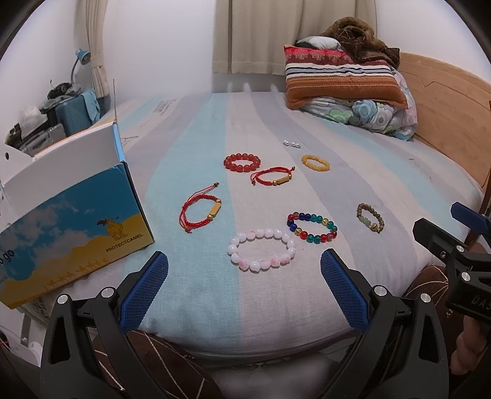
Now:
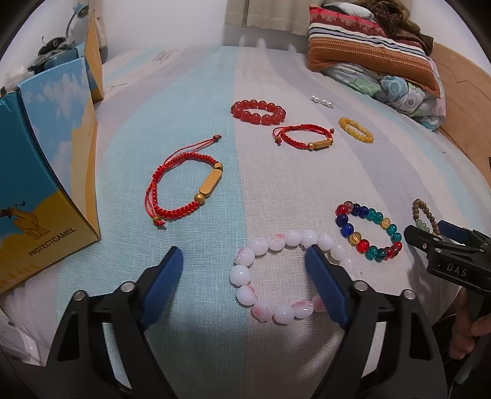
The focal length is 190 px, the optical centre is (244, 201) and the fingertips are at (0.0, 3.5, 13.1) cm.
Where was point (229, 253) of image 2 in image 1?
[227, 241]
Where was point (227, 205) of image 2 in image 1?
[225, 220]
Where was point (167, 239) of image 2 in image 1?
[194, 237]
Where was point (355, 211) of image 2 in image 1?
[301, 217]
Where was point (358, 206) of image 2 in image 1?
[303, 214]
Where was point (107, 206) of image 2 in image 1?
[156, 224]
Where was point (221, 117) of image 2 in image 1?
[218, 168]
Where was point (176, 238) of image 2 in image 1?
[199, 236]
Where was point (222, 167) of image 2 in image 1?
[221, 201]
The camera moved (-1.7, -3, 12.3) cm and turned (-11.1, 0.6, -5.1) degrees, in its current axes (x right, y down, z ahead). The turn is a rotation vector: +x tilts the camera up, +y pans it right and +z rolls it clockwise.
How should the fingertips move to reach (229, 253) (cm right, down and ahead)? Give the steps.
Match in image 1: (227, 241)
Lens distortion: small
With the camera's turn undone = (227, 241) rotated by (11.1, -0.6, 5.1) degrees = (224, 202)
Shift in y = 202 - 253 = -51 px
Pixels from centre = 202 - 201 = 1 px
Depth = (focal length · move down - pixels from centre · move ahead) / shift = (190 · (-3) - 1 · 12.3) / (-51) = (-570 - 12.3) / (-51) = -582.3 / (-51) = 11.4 cm
Right of the camera = (x - centre x) · depth / focal length = (229 - 244) · 11.4 / 190 = -0.9 cm
Down from the camera = (y - centre y) · depth / focal length = (253 - 201) · 11.4 / 190 = 3.1 cm
From the fingertips = (right, down, depth) - fingertips = (-0.9, 3.1, 11.4) - (0.0, 3.5, 13.1) = (-0.9, -0.4, -1.7) cm
If I closed now, would that point be between the fingertips? yes
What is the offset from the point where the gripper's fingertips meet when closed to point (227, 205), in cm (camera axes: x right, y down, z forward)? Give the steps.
Match in image 1: (225, 220)
Lens distortion: small
With the camera's turn undone = (225, 220) rotated by (11.1, -0.6, 5.1) degrees = (223, 181)
Shift in y = 181 - 205 = -24 px
Pixels from centre = 181 - 201 = -20 px
Depth = (focal length · move down - pixels from centre · move ahead) / shift = (190 · (-3) - (-20) · 12.3) / (-24) = (-570 - (-246)) / (-24) = -324 / (-24) = 13.5 cm
Right of the camera = (x - centre x) · depth / focal length = (227 - 244) · 13.5 / 190 = -1.2 cm
Down from the camera = (y - centre y) · depth / focal length = (205 - 201) · 13.5 / 190 = 0.3 cm
From the fingertips = (right, down, depth) - fingertips = (-1.2, 0.3, 13.5) - (0.0, 3.5, 13.1) = (-1.2, -3.2, 0.4) cm
If I closed now, would that point be between the fingertips? no
